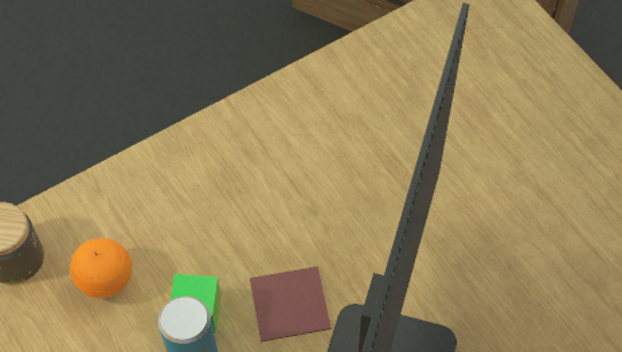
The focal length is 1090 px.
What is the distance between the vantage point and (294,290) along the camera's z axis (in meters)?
1.542

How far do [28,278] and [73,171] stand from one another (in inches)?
38.86

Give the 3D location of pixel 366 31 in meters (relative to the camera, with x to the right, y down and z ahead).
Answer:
(0.090, -0.235, 1.792)

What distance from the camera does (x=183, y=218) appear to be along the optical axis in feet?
5.285

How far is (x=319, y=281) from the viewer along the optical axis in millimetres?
1550

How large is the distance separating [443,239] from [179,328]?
1.393 feet

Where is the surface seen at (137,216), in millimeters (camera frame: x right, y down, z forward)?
(-251, 60, 1613)

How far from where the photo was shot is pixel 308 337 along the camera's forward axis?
4.951 ft

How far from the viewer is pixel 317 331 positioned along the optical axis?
151.2 centimetres

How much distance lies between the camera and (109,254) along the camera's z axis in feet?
4.912

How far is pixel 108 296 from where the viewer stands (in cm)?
151.6

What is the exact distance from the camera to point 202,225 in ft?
5.265

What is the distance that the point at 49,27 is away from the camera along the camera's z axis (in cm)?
273.6

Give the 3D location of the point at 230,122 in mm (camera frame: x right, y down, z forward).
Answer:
(-123, -81, 1699)
